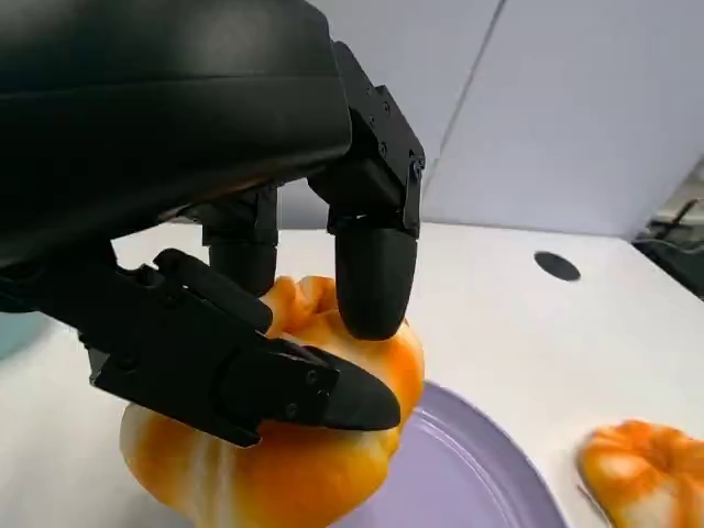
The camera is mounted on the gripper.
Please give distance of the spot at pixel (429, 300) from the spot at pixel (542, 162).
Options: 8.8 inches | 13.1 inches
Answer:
8.8 inches
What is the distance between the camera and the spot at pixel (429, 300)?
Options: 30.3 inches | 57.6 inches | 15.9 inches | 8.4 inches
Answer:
15.9 inches
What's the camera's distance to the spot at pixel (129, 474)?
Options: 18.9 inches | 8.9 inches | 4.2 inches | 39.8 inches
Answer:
8.9 inches
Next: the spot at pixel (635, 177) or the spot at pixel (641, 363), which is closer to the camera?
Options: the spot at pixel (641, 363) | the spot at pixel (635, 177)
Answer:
the spot at pixel (641, 363)
